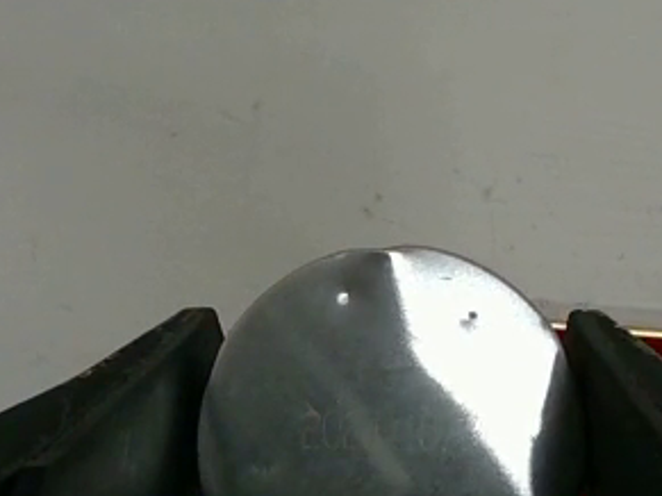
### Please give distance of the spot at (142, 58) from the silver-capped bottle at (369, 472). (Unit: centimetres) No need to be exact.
Approximately 25 cm

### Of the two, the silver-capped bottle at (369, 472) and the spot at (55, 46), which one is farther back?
The spot at (55, 46)

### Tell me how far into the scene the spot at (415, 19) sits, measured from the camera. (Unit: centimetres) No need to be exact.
Approximately 35 cm

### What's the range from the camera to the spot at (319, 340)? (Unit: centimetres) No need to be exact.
Approximately 13 cm

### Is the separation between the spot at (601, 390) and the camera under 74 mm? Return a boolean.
False

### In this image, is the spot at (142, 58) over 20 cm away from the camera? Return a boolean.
True

